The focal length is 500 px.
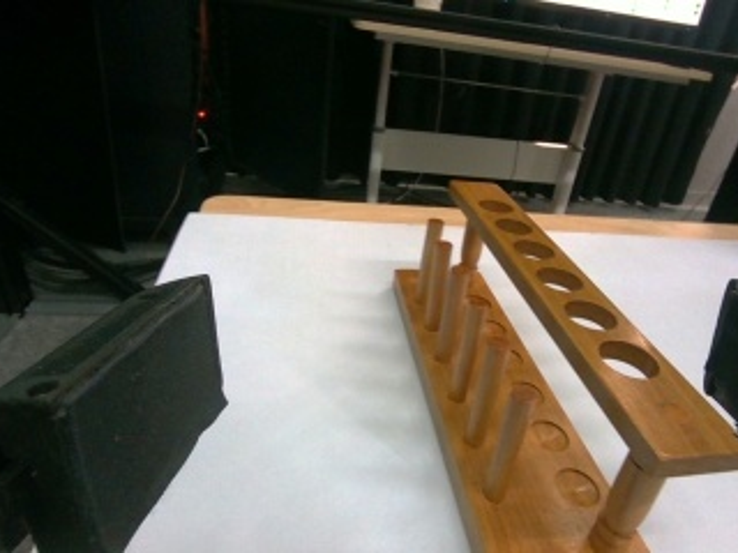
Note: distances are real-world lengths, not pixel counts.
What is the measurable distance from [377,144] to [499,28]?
2.307ft

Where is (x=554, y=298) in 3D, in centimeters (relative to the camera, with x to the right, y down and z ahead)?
(8.3, 1.0, 21.6)

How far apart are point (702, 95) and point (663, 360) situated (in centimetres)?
267.1

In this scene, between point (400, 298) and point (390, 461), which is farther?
point (400, 298)

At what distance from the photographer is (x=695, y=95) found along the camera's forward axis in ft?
7.27

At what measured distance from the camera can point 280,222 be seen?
45.9cm

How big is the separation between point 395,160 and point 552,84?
82.1 cm

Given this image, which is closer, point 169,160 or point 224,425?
point 224,425

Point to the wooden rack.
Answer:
[526,346]

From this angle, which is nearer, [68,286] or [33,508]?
[33,508]

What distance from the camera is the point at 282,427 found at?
25.0cm

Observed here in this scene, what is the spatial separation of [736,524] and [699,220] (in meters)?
2.66

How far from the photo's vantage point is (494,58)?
1.96 meters

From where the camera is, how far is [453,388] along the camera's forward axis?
254mm

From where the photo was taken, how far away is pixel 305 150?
5.700ft

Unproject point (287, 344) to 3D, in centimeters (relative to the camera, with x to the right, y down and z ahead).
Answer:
(-4.8, 4.1, 30.7)

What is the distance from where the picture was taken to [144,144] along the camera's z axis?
135.3 cm

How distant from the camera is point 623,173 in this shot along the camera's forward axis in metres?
2.37
